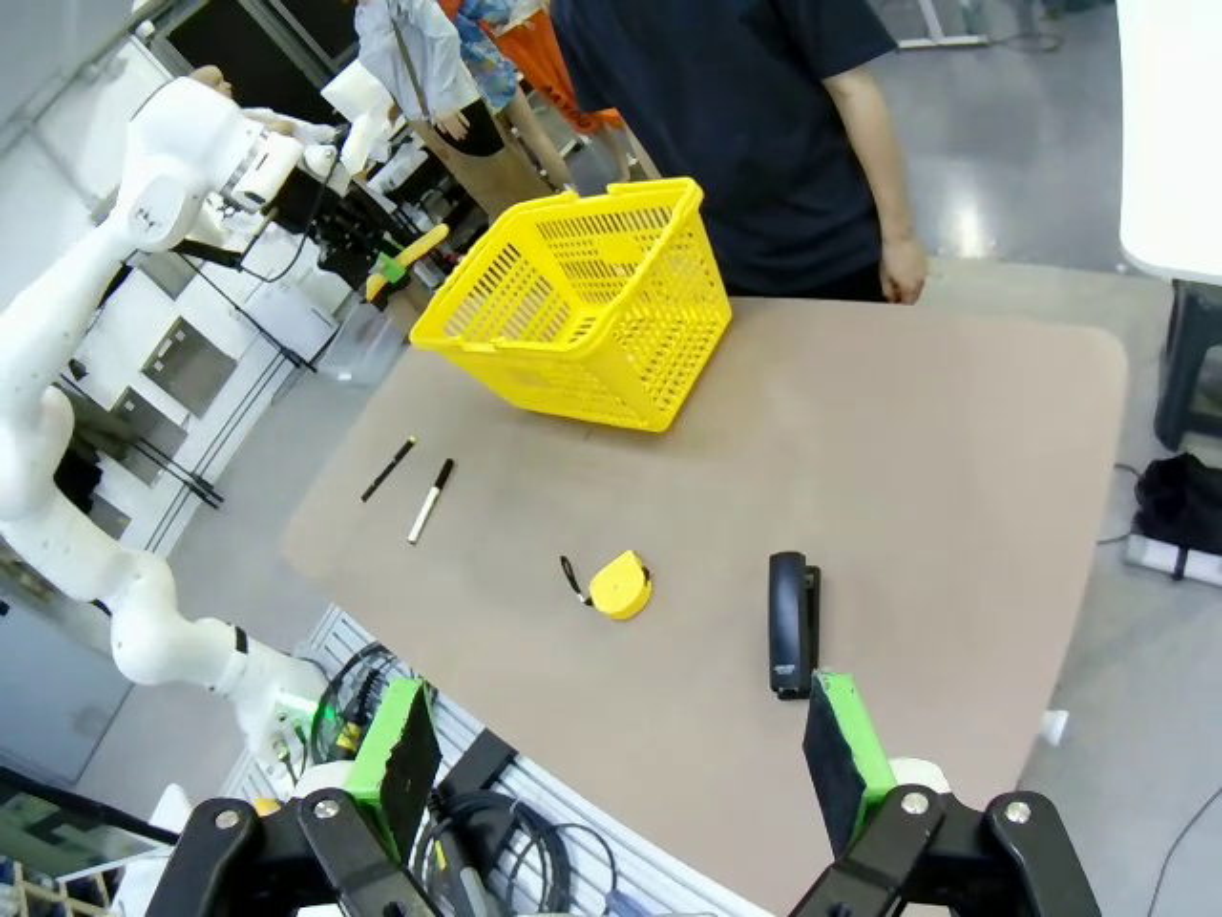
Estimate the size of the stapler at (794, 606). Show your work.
True size ≈ 11.8 cm
Edges: (794, 553), (794, 698)
Apparent size = 698 − 553 = 145 px
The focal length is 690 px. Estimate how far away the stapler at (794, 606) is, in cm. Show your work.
Distance from the camera = focal length × true size ÷ apparent size = 690 × 11.8 ÷ 145 = 56.2 cm
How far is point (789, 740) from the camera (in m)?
0.52
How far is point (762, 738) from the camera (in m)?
0.53
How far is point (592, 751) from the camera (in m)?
0.60
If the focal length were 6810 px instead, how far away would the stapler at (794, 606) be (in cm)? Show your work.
Distance from the camera = focal length × true size ÷ apparent size = 6810 × 11.8 ÷ 145 = 554.2 cm
